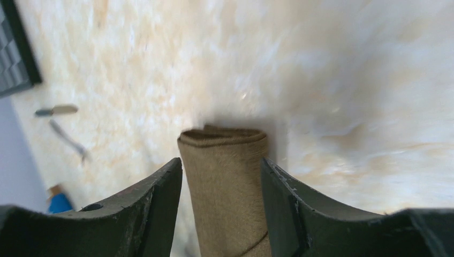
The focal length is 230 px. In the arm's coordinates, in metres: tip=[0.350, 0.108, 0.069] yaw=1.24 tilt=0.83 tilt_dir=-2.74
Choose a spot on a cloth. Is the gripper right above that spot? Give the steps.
Cloth: at (222, 152)
Going straight down, the gripper lands at: (248, 146)
Gap right in the image ≈ -0.020 m
Gap up in the image ≈ -0.008 m
Image right, in the arm's axes = (cos(yaw), sin(yaw)) = (cos(1.24), sin(1.24)) = (0.325, 0.946)
Image up, in the arm's axes = (-sin(yaw), cos(yaw)) = (-0.946, 0.325)
Move = gap right × image right + gap up × image up = -0.020 × (0.325, 0.946) + (-0.008) × (-0.946, 0.325) = (0.001, -0.022) m
Goal = tip + move = (0.350, 0.108) + (0.001, -0.022) = (0.351, 0.086) m
Length of the move = √(0.001² + (-0.022)²) = 0.022 m
Lined up (within 0.02 m)? 0.022 ≥ 0.02, so no
